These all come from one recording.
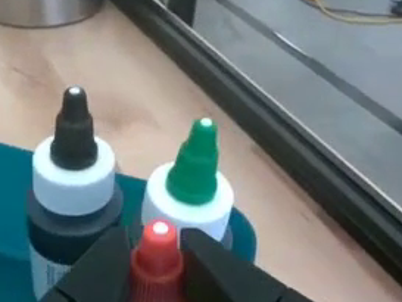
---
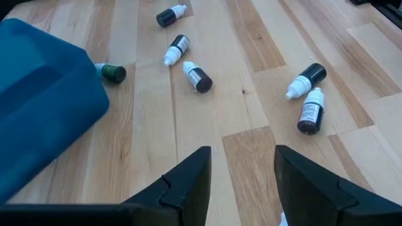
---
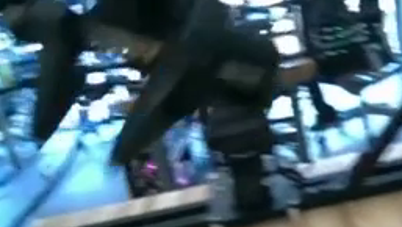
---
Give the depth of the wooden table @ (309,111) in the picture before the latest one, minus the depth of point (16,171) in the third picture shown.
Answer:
-4508 mm.
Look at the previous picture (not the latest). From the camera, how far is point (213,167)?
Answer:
217 mm.
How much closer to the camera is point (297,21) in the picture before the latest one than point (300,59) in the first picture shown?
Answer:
1902 mm.
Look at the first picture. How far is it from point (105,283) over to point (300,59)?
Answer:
2232 mm.
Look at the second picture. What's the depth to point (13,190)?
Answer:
241 mm.
